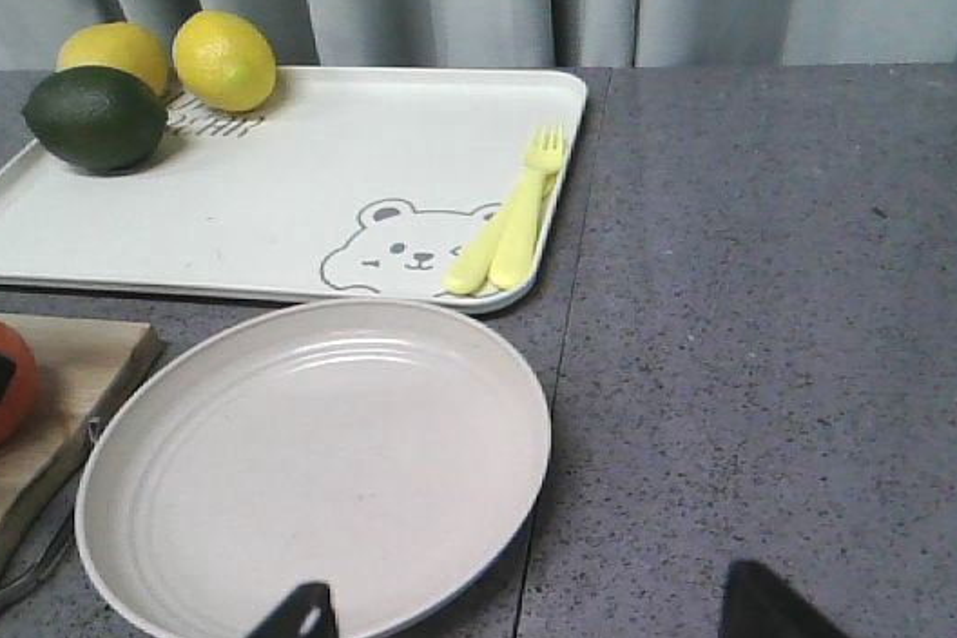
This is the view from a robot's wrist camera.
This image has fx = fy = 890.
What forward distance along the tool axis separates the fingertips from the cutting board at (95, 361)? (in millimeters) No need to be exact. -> 332 mm
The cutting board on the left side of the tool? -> yep
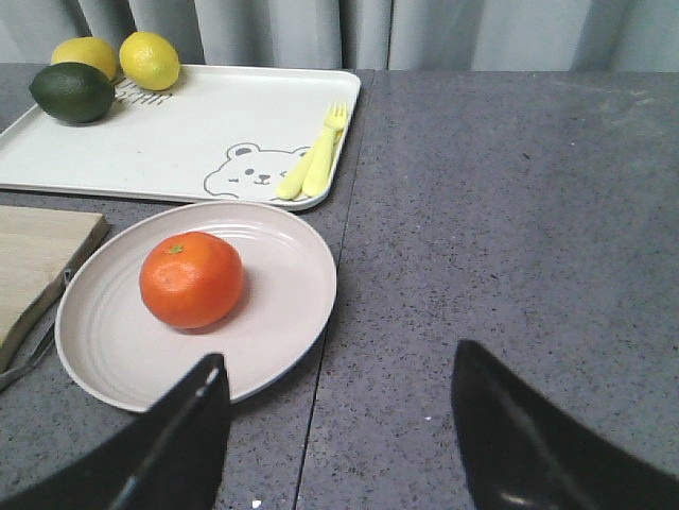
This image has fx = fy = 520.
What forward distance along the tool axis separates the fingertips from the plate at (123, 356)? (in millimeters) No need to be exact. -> 215 mm
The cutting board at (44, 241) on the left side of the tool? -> yep
